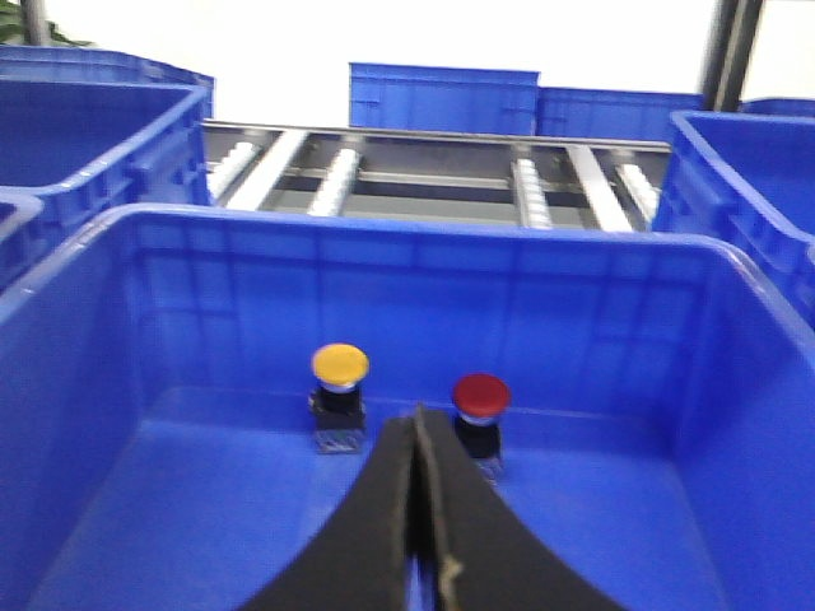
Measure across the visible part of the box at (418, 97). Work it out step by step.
True span: about 34.2 cm
Edge pixels: (350, 94), (535, 103)
Span in the image = sqrt((535 - 350)^2 + (103 - 94)^2) = 185 px
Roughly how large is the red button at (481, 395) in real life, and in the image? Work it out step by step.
True span: about 3.6 cm
Edge pixels: (453, 395), (510, 395)
Span in the image = 510 - 453 = 57 px
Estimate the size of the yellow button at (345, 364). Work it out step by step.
True span: about 3.7 cm
Edge pixels: (312, 364), (368, 364)
Span in the image = 368 - 312 = 56 px
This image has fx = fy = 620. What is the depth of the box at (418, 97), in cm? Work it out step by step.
Depth = focal length * true span / span in the image = 620 * 34.2 / 185 = 114.6 cm
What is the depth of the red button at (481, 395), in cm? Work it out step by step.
Depth = focal length * true span / span in the image = 620 * 3.6 / 57 = 39.2 cm
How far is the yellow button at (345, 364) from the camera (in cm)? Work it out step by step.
Depth = focal length * true span / span in the image = 620 * 3.7 / 56 = 41.0 cm
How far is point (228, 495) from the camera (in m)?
0.415
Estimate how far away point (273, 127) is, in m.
0.961
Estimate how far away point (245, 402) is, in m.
0.485
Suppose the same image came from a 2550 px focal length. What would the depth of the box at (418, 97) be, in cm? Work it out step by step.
Depth = focal length * true span / span in the image = 2550 * 34.2 / 185 = 471.4 cm
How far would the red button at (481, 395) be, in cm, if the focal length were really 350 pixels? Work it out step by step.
Depth = focal length * true span / span in the image = 350 * 3.6 / 57 = 22.1 cm
